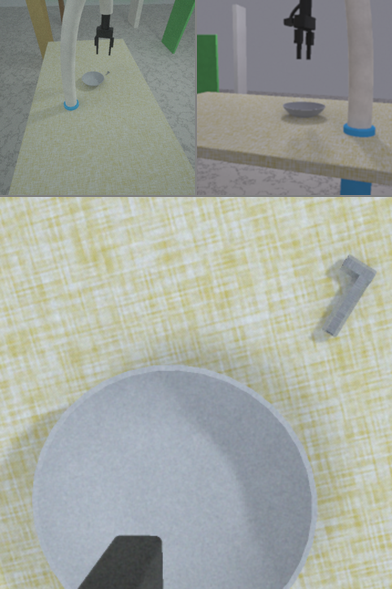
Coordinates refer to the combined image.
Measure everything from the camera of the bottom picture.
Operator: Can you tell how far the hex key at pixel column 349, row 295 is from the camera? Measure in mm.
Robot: roughly 307 millimeters
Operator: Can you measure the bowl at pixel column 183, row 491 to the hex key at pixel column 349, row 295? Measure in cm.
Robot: roughly 15.1 centimeters
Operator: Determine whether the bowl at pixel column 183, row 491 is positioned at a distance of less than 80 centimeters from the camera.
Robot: yep
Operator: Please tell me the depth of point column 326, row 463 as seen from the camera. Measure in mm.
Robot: roughly 326 millimeters
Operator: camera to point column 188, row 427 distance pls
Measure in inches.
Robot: roughly 13.1 inches
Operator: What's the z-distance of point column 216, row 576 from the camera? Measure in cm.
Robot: roughly 33.1 centimeters
